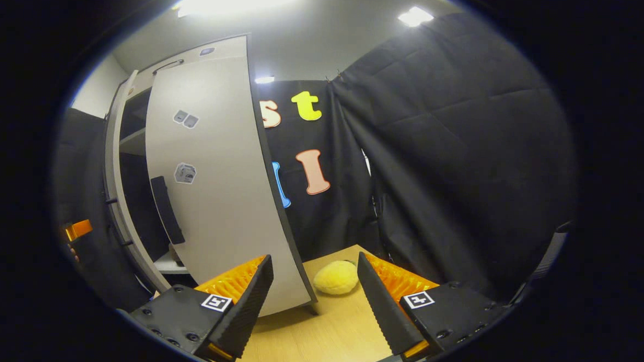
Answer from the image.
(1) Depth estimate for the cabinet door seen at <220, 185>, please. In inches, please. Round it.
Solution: Roughly 11 in
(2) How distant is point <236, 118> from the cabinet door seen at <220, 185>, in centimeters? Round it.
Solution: Roughly 16 cm
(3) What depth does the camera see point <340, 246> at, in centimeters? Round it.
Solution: Roughly 117 cm
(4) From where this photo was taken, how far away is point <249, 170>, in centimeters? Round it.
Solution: Roughly 32 cm
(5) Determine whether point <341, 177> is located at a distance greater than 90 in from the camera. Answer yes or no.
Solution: No
